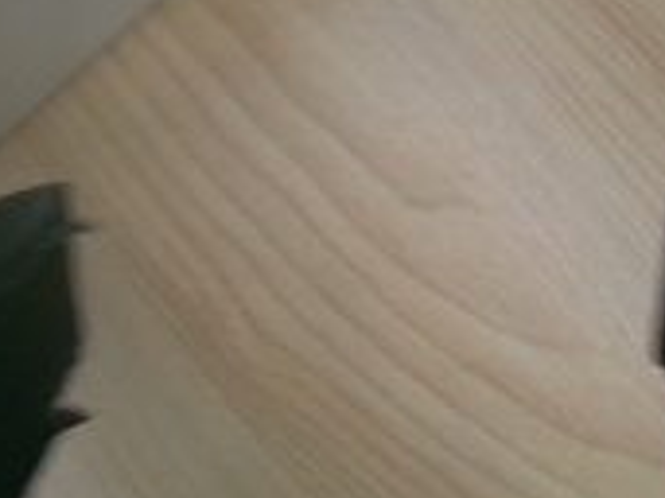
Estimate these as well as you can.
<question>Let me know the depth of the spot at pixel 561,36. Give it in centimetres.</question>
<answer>Estimated at 22.9 cm.</answer>
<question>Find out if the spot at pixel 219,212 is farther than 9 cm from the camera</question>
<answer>Yep.</answer>
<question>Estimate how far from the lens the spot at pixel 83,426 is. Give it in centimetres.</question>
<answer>22.6 cm from the camera.</answer>
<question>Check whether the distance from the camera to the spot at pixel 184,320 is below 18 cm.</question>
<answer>Nope.</answer>
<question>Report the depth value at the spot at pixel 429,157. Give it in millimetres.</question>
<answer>That's 228 mm.</answer>
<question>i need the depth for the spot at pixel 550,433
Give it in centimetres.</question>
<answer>I'd estimate 23.4 cm.</answer>
